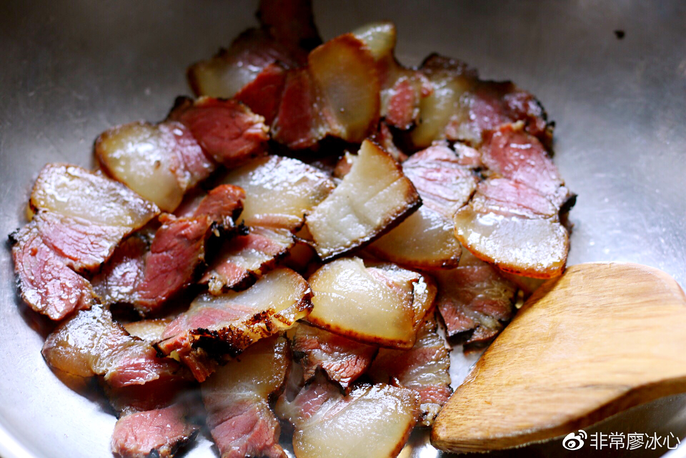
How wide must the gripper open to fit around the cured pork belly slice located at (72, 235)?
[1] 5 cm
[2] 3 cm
2
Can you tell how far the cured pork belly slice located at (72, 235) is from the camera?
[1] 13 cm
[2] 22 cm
2
